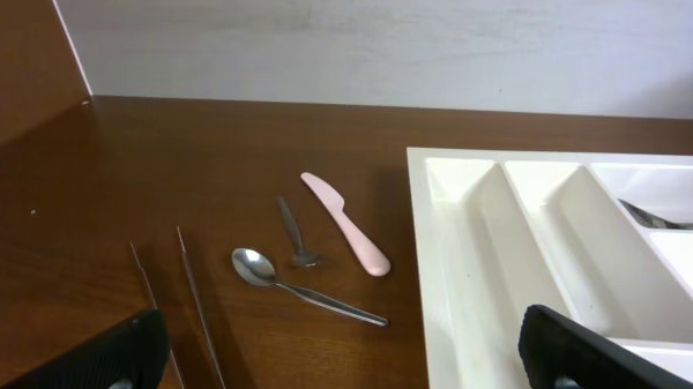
How far away from the viewer does point (x=627, y=120) sit? I need it in cm. Digits only. 55
how far apart point (x=679, y=43) and point (x=155, y=216)
I need it in cm. Digits only. 70
What is the Euclidean distance between point (x=627, y=120) and point (x=479, y=299)? I need it in cm. Digits only. 44
between point (x=680, y=43) and point (x=479, y=299) which is further from camera point (x=680, y=43)
Which of the two, point (x=155, y=216) or point (x=308, y=142), is further from the camera? point (x=308, y=142)
